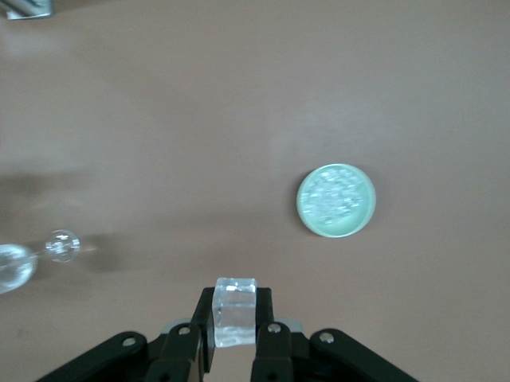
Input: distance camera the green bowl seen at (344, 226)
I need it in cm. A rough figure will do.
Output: 58 cm.
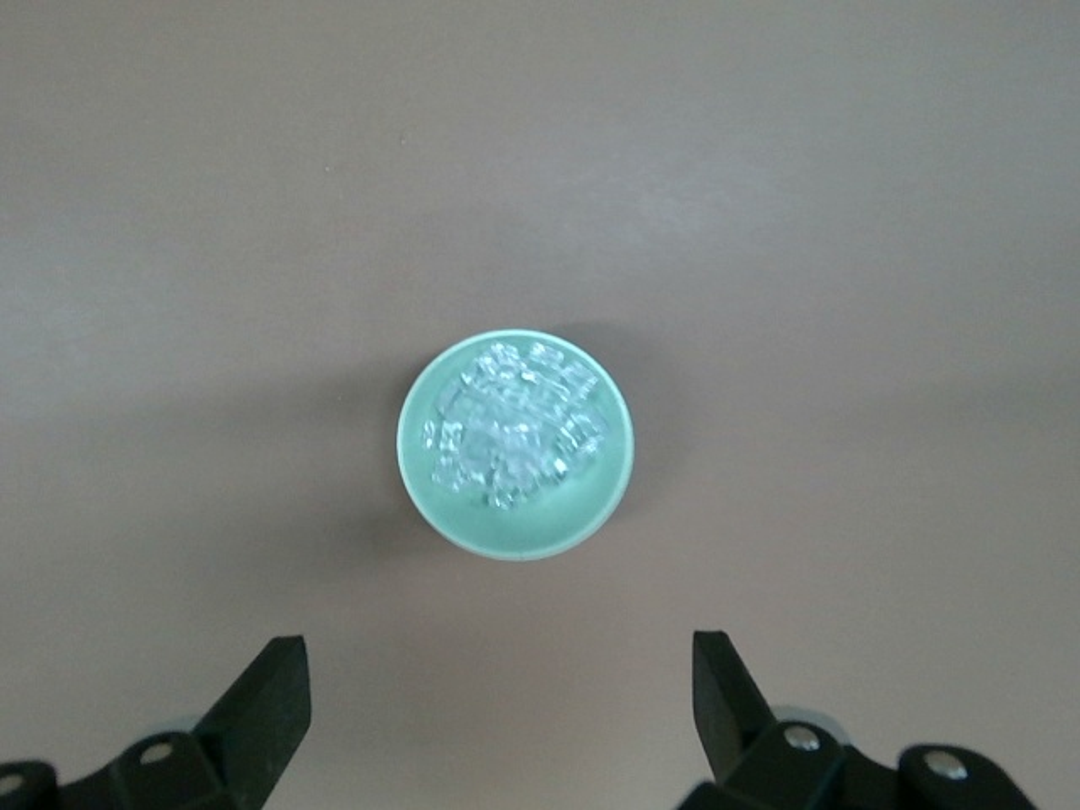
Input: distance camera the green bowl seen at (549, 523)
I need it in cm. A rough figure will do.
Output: 40 cm.
